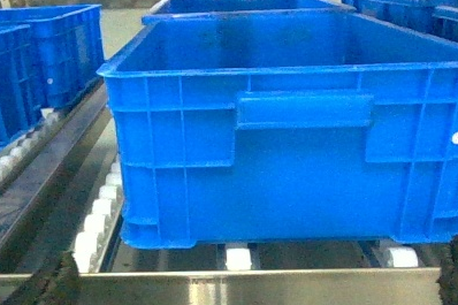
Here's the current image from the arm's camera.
- approach-axis distance from the jaw tips to the blue crate at (305, 121) (inches): 10.0
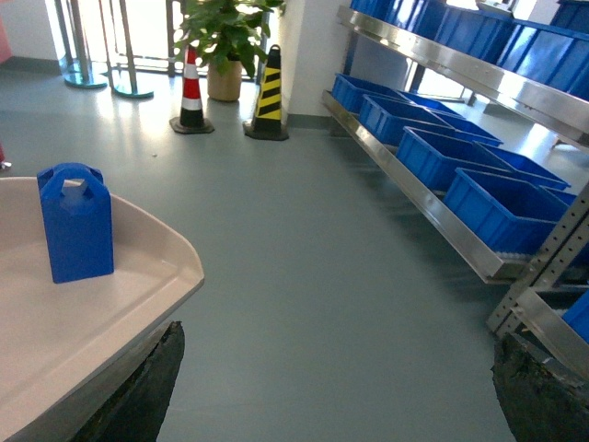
- approach-axis distance from the jaw tips to the tray at (66, 331) (inches): 4.2
